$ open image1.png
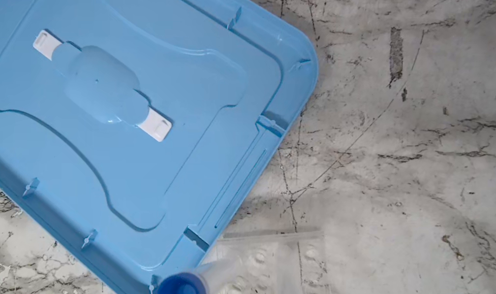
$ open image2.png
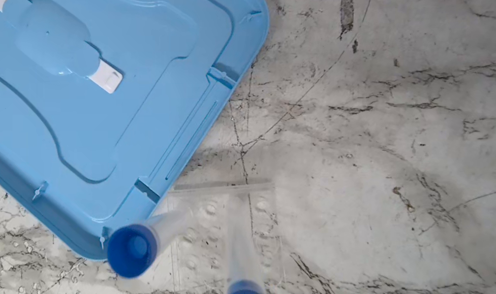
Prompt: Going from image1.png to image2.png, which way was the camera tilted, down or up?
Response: down

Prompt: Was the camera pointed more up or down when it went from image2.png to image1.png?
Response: up

